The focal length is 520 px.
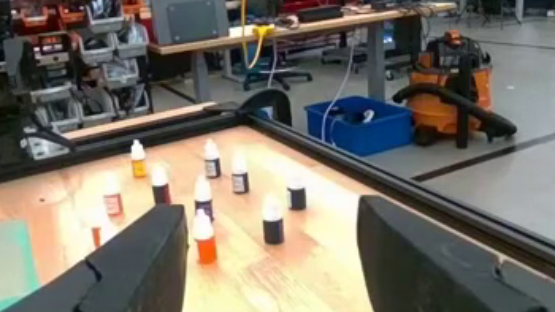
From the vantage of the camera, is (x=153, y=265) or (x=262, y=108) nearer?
(x=153, y=265)

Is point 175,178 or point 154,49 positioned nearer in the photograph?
point 175,178

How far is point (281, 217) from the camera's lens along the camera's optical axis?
48.0 cm

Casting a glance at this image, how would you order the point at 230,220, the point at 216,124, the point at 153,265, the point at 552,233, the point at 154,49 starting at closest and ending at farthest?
the point at 153,265 < the point at 230,220 < the point at 216,124 < the point at 552,233 < the point at 154,49

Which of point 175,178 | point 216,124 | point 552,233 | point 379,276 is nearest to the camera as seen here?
point 379,276

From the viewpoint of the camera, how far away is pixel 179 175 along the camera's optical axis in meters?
0.656

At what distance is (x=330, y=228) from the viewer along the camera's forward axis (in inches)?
19.76

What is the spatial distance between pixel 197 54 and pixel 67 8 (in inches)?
26.32

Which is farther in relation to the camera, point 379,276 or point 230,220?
point 230,220

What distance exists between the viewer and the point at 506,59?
4.859 m

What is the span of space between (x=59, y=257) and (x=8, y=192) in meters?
0.212

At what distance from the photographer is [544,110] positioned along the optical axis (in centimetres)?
340.7

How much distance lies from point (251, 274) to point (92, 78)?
2.138 metres

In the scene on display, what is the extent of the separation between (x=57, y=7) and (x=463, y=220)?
2.249 metres

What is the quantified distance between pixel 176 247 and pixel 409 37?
3.732 meters

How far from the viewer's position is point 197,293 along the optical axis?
41.8cm

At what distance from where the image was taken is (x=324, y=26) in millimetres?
2765

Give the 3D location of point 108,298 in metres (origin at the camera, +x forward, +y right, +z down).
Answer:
(0.061, -0.020, 0.017)

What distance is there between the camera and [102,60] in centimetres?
227.5

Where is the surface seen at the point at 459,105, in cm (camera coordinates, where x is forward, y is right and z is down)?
(285.5, 96.8, -27.7)

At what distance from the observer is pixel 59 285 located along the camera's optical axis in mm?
64

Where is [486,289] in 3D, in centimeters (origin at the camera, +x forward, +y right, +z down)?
(6.9, 2.6, 1.7)

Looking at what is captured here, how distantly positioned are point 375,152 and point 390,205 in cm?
286.5
